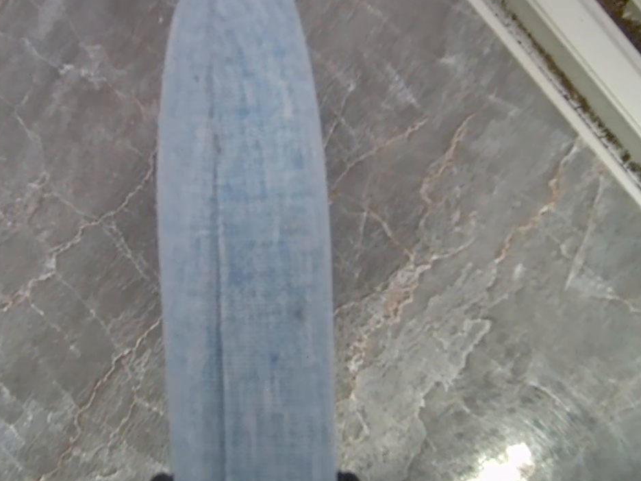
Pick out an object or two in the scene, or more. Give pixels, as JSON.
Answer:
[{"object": "closed blue fabric case", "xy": [250, 240]}]

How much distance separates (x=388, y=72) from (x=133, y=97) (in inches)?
2.66

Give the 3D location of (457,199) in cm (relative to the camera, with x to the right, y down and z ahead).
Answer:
(3.4, -1.0, 12.7)

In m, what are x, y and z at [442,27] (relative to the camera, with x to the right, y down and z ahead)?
(0.030, -0.050, 0.124)

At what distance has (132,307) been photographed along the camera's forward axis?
12.4 centimetres

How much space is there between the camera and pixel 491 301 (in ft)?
0.426

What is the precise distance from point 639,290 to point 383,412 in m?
0.071

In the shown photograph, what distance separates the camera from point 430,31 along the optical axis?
0.405 feet

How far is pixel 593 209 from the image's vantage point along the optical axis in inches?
5.11

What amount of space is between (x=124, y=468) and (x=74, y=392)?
0.026 metres

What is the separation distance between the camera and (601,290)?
132 mm

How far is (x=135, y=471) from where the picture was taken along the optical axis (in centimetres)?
12.8

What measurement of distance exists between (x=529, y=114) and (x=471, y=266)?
1.51 inches

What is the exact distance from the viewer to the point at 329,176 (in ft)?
0.408

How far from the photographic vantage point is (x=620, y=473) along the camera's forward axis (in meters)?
0.136
